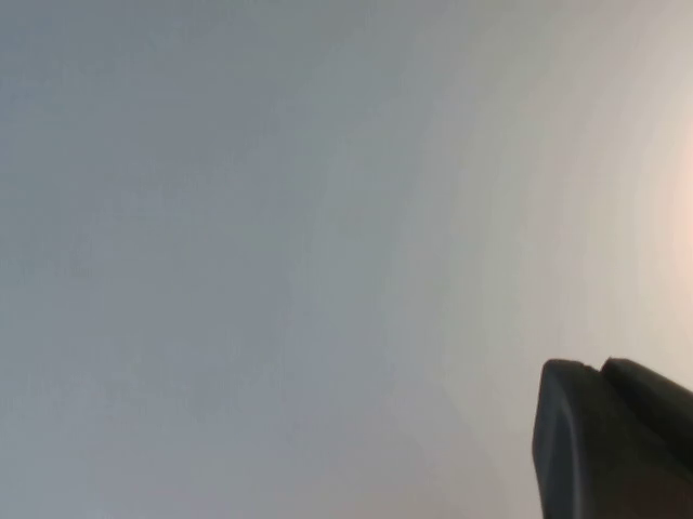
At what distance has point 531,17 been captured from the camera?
2.162 feet

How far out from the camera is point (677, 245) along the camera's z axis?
2.474 feet

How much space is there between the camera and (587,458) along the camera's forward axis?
7.9 centimetres

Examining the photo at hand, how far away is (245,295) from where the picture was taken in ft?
2.126

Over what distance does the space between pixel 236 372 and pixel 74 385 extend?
15.1cm

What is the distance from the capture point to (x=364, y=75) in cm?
63.3

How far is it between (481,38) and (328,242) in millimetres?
252

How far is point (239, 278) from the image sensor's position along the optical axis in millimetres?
643

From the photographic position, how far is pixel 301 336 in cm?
66.8

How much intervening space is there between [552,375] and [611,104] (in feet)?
2.187

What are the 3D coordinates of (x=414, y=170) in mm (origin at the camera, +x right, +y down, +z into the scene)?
(72, -105, 663)

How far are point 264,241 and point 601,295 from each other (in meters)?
0.386

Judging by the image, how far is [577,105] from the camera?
27.24 inches

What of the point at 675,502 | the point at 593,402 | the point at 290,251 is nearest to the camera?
the point at 675,502

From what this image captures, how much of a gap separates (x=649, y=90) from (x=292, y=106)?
0.379m

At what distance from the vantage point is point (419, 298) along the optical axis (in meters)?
0.692

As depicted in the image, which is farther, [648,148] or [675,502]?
[648,148]

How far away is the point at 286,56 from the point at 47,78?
8.24 inches

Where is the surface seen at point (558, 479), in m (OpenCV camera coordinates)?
(0.034, 0.032, 0.104)

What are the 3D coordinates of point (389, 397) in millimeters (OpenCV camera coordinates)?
(50, 133, 706)

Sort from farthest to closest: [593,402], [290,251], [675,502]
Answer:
[290,251], [593,402], [675,502]

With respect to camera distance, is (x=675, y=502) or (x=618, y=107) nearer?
(x=675, y=502)
